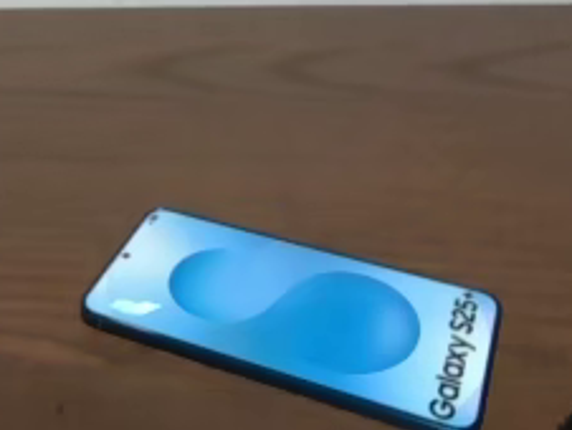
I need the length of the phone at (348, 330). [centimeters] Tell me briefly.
At its longest, the phone at (348, 330) measures roughly 15.6 centimeters.

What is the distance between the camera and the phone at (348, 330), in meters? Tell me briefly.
The range from the camera to the phone at (348, 330) is 0.320 meters.

